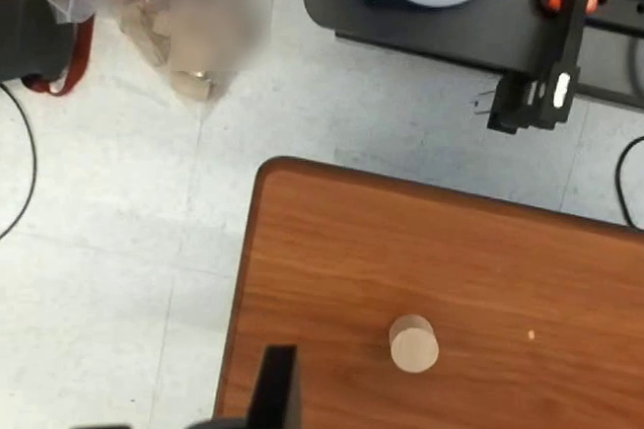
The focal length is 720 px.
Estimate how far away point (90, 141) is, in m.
1.216
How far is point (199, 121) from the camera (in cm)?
120.9
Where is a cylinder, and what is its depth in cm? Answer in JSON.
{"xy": [415, 349], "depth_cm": 45.0}
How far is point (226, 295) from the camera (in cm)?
127.9
